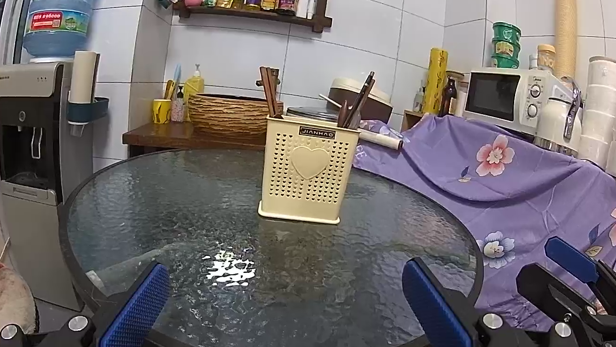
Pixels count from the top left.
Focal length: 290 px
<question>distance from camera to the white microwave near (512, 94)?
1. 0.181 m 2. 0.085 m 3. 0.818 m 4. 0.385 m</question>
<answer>3.</answer>
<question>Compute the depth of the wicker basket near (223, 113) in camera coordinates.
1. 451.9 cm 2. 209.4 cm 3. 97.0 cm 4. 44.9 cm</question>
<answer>3.</answer>
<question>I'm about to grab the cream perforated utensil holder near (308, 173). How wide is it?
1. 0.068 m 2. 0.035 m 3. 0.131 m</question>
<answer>3.</answer>
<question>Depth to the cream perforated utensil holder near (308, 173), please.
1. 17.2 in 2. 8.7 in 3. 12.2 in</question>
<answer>1.</answer>
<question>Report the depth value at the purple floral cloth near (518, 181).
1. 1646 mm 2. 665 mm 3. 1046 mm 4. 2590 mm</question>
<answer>2.</answer>
